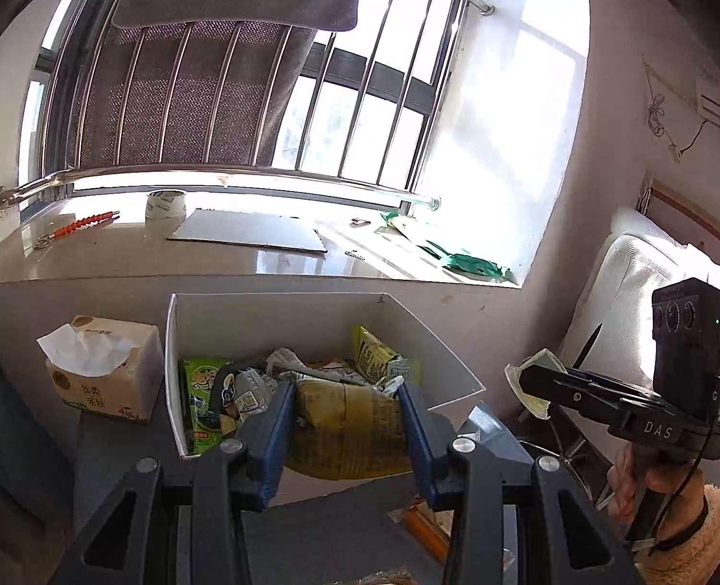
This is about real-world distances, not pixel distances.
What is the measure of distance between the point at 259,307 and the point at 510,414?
1.37 metres

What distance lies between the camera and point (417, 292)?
0.52 metres

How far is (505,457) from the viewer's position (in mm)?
339

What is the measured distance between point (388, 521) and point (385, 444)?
0.706 feet

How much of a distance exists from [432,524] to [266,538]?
0.16m

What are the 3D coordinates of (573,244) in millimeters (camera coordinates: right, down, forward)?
(650, -157, 720)

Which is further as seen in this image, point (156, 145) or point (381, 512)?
point (156, 145)

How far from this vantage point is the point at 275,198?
2.774 ft

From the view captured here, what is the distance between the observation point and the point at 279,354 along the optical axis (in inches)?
14.03

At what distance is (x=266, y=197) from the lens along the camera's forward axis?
0.83 meters

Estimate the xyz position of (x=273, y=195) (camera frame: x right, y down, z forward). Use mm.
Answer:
(-264, -305, 858)

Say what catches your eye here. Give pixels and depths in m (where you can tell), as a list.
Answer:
- green packet (199, 388): 0.277 m
- windowsill (256, 253): 0.441 m
- white chair (633, 278)
- cup (536, 403): 0.156 m
- tissue pack (101, 369): 0.191 m
- dull yellow snack packet (349, 436): 0.100 m

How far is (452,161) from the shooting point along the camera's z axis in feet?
2.96

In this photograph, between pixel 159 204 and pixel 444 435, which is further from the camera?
pixel 159 204

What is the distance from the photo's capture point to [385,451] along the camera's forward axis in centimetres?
10.3

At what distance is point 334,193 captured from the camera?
0.93 m

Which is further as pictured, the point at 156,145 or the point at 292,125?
the point at 292,125

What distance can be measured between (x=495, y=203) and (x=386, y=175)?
36.6cm
